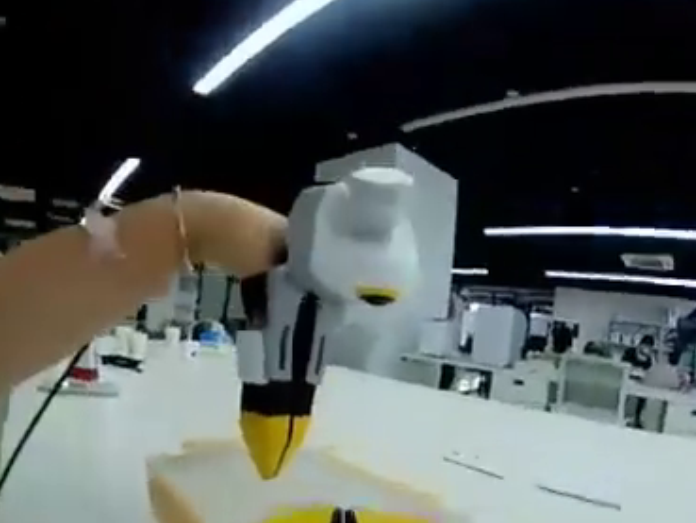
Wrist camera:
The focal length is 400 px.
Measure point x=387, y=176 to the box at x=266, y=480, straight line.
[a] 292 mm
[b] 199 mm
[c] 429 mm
b
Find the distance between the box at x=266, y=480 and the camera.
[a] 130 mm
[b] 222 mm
b
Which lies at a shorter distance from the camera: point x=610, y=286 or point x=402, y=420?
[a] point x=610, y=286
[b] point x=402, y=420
b
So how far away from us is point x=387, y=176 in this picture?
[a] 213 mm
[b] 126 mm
a
